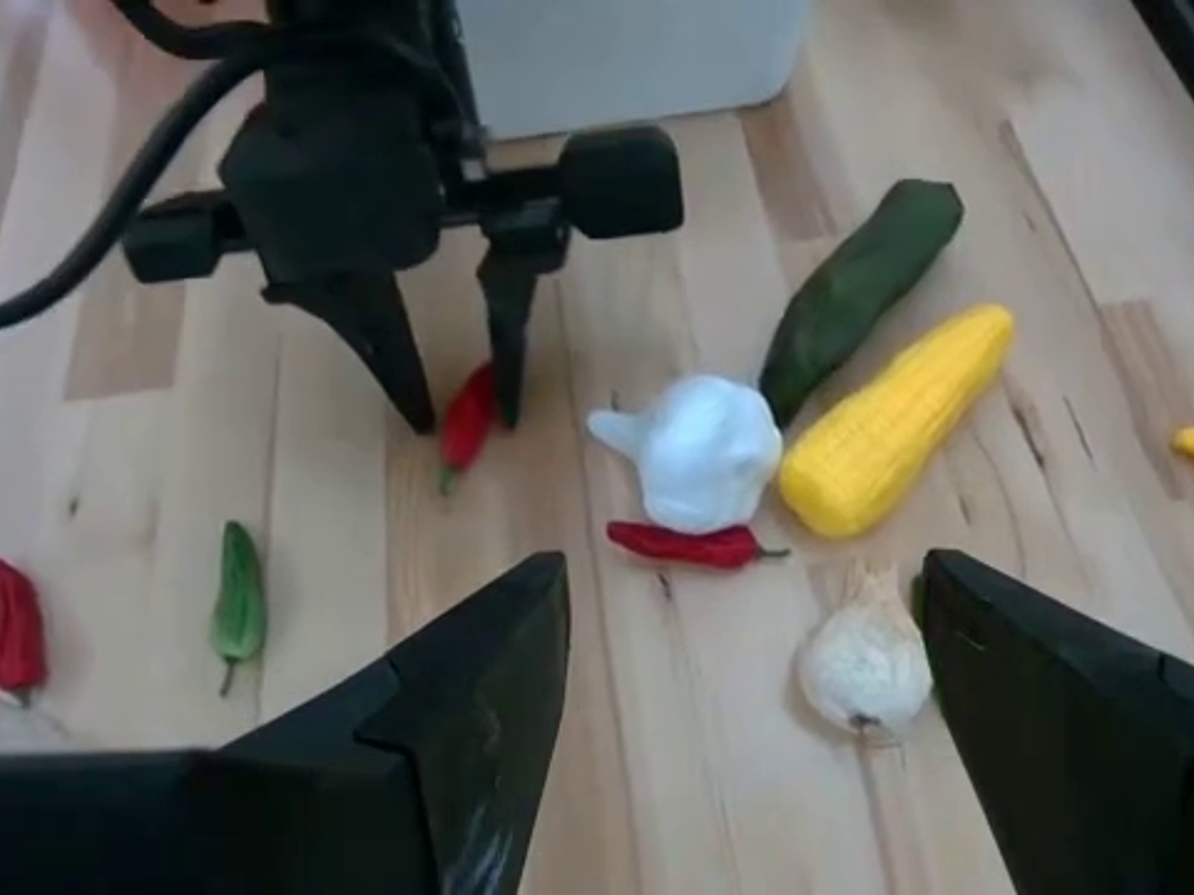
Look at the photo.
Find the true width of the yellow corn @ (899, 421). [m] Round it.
0.03 m.

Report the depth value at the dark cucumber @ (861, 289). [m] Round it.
0.32 m.

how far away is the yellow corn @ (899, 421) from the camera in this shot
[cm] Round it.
29 cm.

